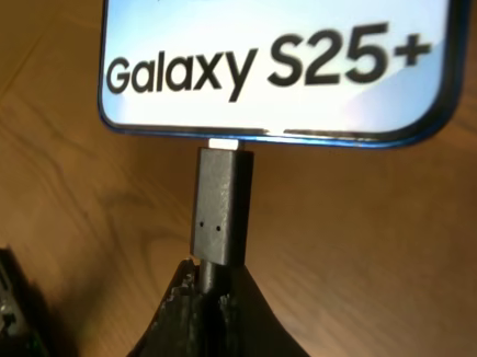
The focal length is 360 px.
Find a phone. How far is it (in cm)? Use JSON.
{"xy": [273, 52], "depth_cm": 6.6}
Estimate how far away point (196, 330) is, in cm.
6.4
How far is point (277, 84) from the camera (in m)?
0.066
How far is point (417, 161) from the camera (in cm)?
27.6
